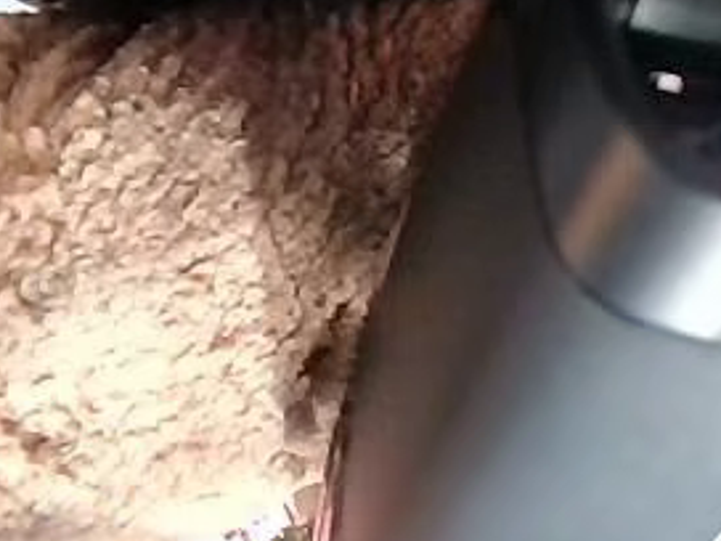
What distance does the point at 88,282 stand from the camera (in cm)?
7.3

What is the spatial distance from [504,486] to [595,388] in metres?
0.014

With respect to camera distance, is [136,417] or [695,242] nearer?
[695,242]

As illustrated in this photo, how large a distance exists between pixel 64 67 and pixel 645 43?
0.161ft

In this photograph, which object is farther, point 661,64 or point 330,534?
point 330,534

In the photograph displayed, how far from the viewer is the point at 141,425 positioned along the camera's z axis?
83 mm

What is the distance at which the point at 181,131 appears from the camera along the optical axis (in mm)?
73

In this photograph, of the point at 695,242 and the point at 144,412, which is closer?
the point at 695,242

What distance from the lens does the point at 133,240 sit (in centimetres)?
7.3

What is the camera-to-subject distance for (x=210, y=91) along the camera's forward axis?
0.074 metres

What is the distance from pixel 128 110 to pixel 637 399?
0.165ft

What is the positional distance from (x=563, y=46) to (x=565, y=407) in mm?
30

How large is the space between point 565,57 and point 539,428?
31 mm

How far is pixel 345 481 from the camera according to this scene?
8.7 cm

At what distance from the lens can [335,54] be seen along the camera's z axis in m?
0.076

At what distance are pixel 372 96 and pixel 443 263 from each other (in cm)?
1.8

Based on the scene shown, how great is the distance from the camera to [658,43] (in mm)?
61

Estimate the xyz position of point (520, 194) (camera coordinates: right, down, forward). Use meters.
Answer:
(0.013, -0.006, 0.065)

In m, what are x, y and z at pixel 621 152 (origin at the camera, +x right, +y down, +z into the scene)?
(0.018, -0.008, 0.059)

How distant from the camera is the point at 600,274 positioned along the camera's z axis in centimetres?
6.3

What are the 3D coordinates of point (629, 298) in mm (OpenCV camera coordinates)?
(20, 2, 63)
